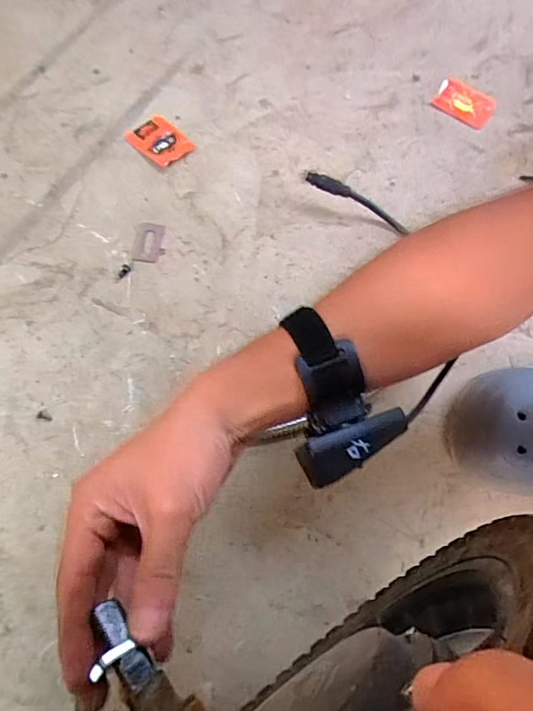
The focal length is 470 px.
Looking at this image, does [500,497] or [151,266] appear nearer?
[500,497]

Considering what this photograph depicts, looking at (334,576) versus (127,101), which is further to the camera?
(127,101)

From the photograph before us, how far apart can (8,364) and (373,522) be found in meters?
0.370

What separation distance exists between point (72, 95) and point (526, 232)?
21.17 inches

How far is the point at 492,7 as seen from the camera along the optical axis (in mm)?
655

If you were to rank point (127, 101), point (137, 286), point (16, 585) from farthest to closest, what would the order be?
point (127, 101)
point (137, 286)
point (16, 585)

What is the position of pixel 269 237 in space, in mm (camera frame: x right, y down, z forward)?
(4, -127, 509)

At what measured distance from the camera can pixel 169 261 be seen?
0.497m

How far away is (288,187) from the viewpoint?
533 mm

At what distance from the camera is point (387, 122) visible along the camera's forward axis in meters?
0.572

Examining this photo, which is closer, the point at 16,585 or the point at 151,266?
the point at 16,585

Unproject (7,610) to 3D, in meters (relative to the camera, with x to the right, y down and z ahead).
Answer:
(-0.211, 0.208, 0.386)

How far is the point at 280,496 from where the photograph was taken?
1.380 ft

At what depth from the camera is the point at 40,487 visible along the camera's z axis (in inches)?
16.50

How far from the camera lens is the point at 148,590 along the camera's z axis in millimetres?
226

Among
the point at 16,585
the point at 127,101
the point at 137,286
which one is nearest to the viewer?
the point at 16,585

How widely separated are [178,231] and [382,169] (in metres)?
0.245

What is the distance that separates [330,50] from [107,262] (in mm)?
409

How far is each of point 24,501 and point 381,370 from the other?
0.332m

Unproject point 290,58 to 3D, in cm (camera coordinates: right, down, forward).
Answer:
(3.0, -37.9, 60.4)

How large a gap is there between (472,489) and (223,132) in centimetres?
46.6

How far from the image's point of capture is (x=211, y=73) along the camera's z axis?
58.5 centimetres

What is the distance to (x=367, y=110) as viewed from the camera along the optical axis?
1.886 ft
